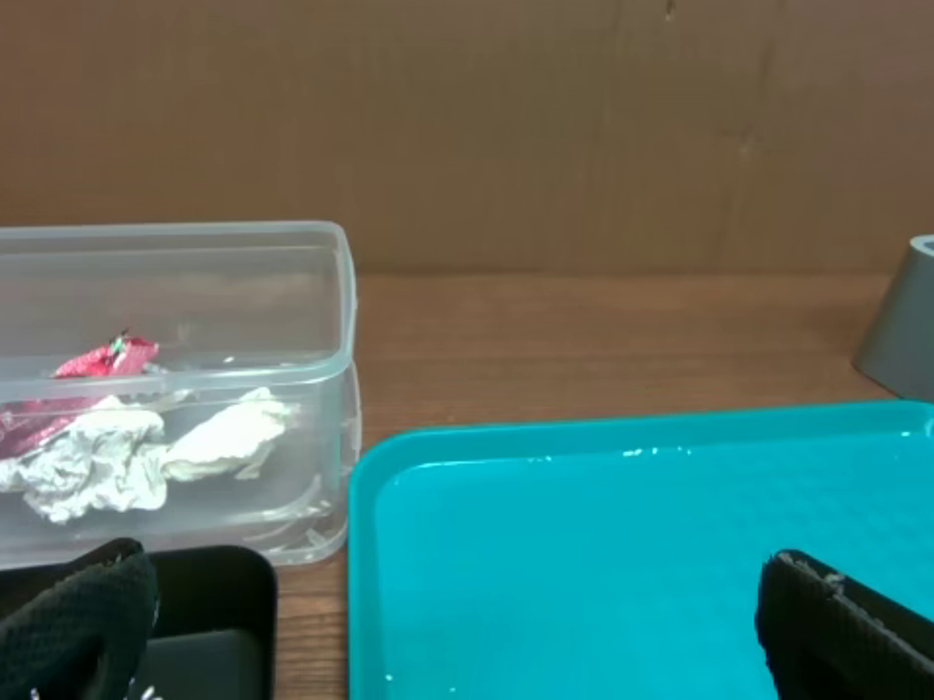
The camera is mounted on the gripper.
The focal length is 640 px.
**Suppose you drive the end effector forward by 30 centimeters. Would you still come up short of the teal tray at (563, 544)?**
no

**Where does the teal tray sit laterally compared with the fingertips? Give it in centimetres.**
right 5.3 centimeters

**What forward advance puts the fingertips level with the red wrapper? Give it in centimetres.**
approx. 15.4 centimeters

**Horizontal alignment with the red wrapper requires moving which way, left or right?**
left

